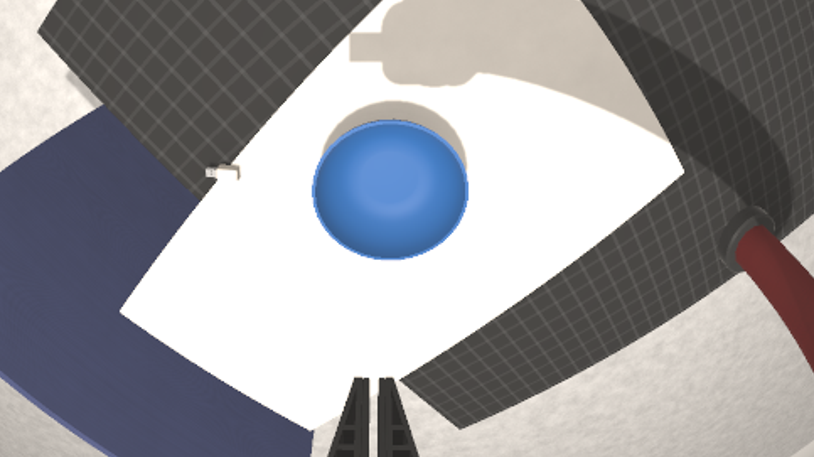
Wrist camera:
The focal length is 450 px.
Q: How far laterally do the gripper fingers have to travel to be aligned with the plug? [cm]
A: Looks like 13.9 centimetres left.
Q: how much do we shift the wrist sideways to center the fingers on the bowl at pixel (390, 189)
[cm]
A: 1.6 centimetres right, roughly.
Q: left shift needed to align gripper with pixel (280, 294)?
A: yep
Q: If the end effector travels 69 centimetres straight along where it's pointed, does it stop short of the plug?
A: nope
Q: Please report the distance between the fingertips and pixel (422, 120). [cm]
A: Pixel (422, 120) is 29.6 centimetres away.
